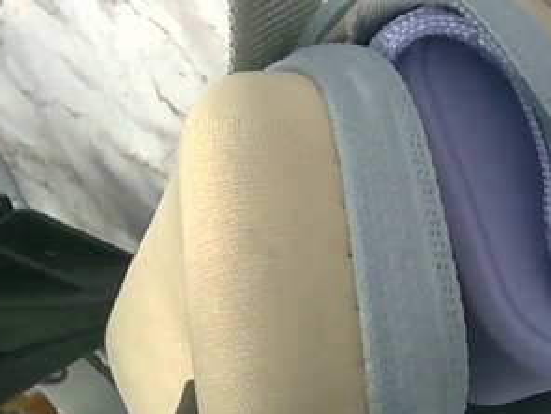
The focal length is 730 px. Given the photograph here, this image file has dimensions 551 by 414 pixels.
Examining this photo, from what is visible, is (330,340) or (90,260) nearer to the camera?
(330,340)

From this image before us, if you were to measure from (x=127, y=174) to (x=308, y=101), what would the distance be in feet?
0.639

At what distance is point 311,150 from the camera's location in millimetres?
86

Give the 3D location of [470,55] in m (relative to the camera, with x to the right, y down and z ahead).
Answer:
(0.025, -0.019, 0.097)

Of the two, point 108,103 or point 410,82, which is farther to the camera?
point 108,103

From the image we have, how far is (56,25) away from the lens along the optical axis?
248 mm

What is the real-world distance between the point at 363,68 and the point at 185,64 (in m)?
0.110

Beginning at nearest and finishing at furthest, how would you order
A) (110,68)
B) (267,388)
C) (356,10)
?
(267,388) < (356,10) < (110,68)

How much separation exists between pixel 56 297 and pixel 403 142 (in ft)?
0.607

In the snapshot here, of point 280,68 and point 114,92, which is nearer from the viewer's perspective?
point 280,68

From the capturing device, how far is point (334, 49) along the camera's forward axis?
9.9 cm

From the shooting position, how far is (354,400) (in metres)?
0.079

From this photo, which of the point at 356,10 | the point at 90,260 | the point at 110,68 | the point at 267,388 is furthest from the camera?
the point at 90,260

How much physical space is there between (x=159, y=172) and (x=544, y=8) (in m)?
0.171

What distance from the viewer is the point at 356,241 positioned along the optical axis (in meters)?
0.082

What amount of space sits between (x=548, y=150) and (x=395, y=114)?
20 mm

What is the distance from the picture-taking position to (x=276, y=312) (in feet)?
0.261

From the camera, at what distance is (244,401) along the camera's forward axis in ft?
0.256

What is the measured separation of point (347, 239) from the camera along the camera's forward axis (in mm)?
83

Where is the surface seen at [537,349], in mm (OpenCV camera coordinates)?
(33, 18, 89)

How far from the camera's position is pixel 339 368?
0.079 m

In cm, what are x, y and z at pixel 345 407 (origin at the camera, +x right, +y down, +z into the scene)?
(0.8, 2.2, 7.9)

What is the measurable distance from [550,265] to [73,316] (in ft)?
0.603
